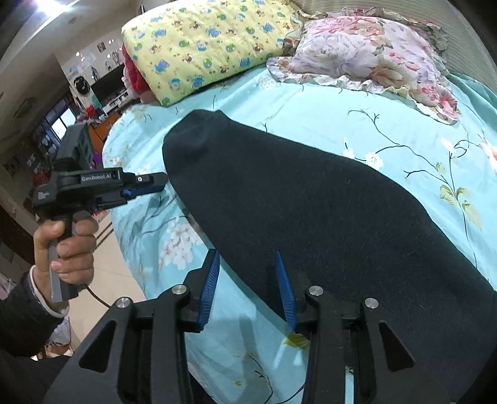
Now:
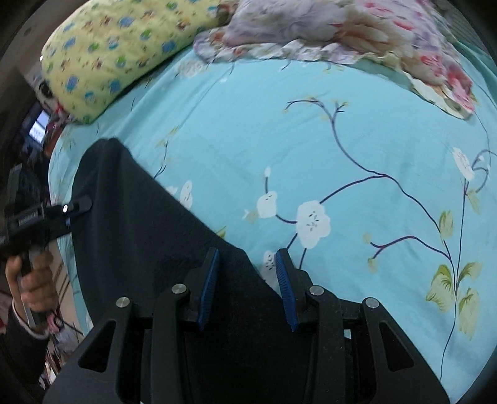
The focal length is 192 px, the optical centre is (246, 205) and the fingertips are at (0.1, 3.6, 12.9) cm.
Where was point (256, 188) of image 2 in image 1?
[341, 147]
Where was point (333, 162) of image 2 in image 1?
[378, 138]
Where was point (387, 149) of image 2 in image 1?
[404, 135]
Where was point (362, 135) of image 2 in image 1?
[390, 128]
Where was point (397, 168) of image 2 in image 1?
[409, 143]
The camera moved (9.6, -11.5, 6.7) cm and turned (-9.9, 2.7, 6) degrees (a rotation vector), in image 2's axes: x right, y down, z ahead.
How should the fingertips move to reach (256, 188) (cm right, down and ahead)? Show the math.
Same point in image 1: (341, 147)
Lens distortion: too large to triangulate
Depth ≈ 14.5 cm
Right of the camera = (x - centre x) * depth / focal length = (256 - 246) * 14.5 / 192 = 0.8 cm
Down from the camera = (y - centre y) * depth / focal length = (188 - 205) * 14.5 / 192 = -1.3 cm
From the fingertips = (right, down, depth) - fingertips = (0.8, -1.3, 14.5) - (0.1, 3.6, 12.9) = (0.7, -4.9, 1.6) cm
Would closing now pinch that exact spot? no
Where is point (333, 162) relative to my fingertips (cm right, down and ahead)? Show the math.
Same point in image 1: (378, 138)
Lens distortion: too large to triangulate
Depth ≈ 13.1 cm
Right of the camera ≈ 6.5 cm
Down from the camera ≈ -3.2 cm
From the fingertips = (right, down, depth) - fingertips = (6.5, -3.2, 13.1) - (0.1, 3.6, 12.9) = (6.4, -6.8, 0.2) cm
Would closing now pinch that exact spot? no
